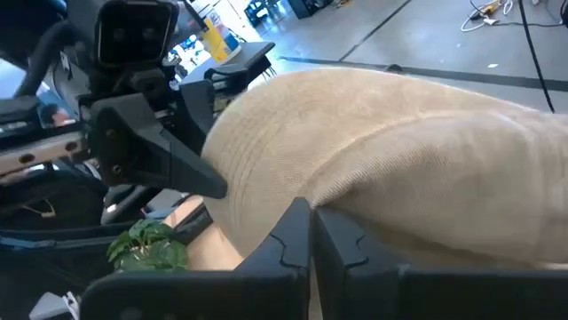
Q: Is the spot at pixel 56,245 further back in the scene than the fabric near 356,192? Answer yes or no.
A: Yes.
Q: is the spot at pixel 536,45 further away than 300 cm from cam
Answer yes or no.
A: No.
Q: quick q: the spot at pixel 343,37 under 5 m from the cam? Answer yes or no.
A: Yes.
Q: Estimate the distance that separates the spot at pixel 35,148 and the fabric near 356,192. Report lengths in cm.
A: ~16.7 cm.
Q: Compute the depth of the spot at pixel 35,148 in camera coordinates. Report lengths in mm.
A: ~152 mm.
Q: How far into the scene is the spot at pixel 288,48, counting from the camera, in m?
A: ~4.320 m.
